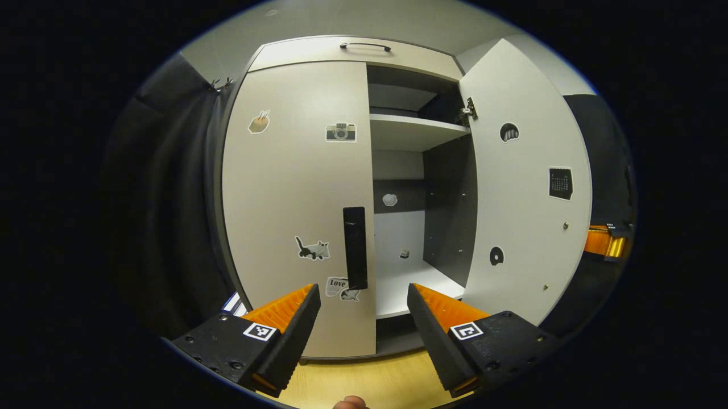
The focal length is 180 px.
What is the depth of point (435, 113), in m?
0.415
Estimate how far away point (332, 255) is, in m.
0.275
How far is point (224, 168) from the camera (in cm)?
22.6
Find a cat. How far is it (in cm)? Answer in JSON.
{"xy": [317, 250], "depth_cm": 27.0}
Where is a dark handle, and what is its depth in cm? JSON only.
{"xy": [355, 229], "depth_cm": 24.0}
